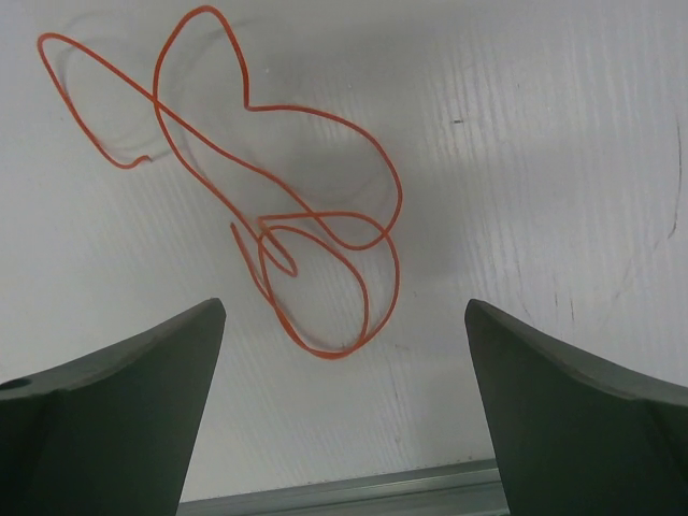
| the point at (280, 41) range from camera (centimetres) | 19.1 |
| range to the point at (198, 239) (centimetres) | 22.1 |
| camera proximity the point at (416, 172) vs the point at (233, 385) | point at (416, 172) |
